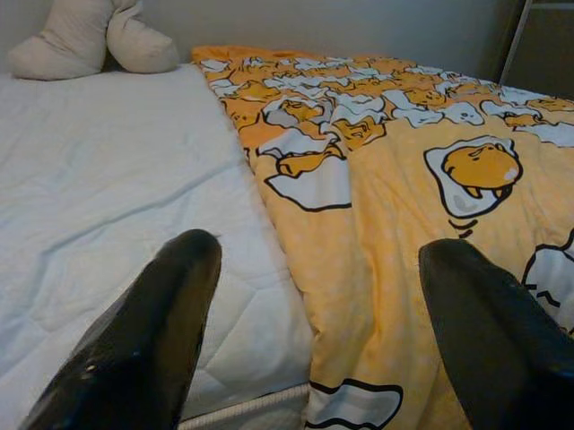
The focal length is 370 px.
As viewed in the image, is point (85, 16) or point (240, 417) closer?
point (240, 417)

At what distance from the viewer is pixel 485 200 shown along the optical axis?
46.1 cm

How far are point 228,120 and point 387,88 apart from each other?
45.5 centimetres

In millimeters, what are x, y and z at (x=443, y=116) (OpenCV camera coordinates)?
(311, -202, 729)

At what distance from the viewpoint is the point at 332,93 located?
89.3 centimetres

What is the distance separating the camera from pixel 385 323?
0.359 meters

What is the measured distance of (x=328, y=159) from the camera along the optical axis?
1.637ft

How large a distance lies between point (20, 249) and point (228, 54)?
1.114 meters

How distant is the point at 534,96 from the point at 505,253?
72.5 centimetres

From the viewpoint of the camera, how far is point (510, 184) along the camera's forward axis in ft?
1.608

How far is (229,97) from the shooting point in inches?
34.27

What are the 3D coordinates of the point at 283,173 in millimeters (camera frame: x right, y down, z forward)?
(-7, -58, 490)

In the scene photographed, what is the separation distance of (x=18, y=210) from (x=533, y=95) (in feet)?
3.639

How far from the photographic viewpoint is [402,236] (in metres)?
0.408

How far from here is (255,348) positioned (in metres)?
0.334

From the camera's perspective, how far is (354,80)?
41.08 inches

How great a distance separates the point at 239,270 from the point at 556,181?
18.10 inches

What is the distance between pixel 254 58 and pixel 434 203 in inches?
40.43

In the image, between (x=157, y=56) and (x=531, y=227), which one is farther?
(x=157, y=56)

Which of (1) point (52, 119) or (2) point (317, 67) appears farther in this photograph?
(2) point (317, 67)

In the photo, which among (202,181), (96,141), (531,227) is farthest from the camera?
(96,141)

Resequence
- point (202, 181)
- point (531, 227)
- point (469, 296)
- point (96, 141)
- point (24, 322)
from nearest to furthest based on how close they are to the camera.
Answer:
point (469, 296) → point (24, 322) → point (531, 227) → point (202, 181) → point (96, 141)

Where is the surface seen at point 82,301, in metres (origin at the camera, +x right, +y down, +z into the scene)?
(-0.188, 0.077, 0.329)
